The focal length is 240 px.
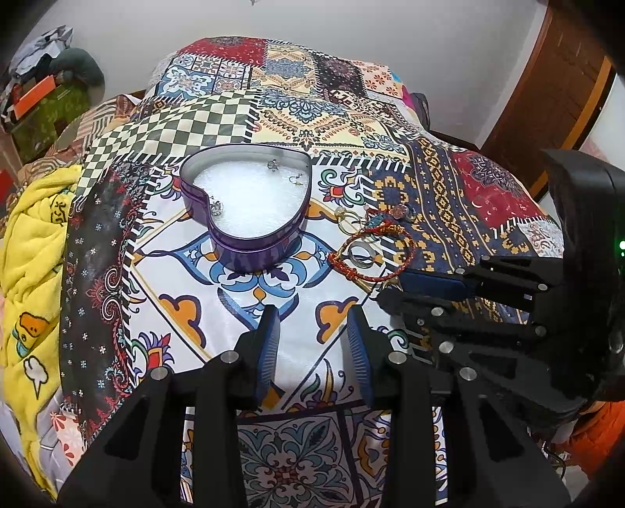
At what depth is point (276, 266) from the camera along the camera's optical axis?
0.517ft

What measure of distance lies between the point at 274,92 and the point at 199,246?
0.24 metres

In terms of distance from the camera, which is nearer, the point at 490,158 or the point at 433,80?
the point at 433,80

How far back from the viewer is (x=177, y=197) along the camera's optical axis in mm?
172

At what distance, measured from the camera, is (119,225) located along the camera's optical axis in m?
0.15

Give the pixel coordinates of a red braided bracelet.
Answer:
(406, 250)

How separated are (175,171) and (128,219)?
5.9 cm

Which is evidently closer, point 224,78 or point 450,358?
point 450,358

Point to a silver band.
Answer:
(361, 254)

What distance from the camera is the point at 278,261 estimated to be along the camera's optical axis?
0.16m

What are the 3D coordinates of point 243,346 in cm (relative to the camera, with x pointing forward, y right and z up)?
(8.6, -2.7, -3.7)

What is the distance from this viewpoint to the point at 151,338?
11.3 cm

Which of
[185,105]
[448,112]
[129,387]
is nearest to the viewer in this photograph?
[129,387]

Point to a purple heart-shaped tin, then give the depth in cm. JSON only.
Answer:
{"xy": [249, 238], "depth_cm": 12.9}

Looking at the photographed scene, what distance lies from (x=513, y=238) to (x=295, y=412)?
27.0 cm

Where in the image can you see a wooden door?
[554, 86]

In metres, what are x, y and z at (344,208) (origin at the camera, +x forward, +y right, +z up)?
(0.193, 0.025, 0.035)

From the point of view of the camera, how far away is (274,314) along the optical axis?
11.1cm

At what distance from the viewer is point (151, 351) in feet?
0.36

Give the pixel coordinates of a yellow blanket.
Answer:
(31, 242)

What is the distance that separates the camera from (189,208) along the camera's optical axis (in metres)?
0.16

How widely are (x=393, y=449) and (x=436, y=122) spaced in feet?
6.93
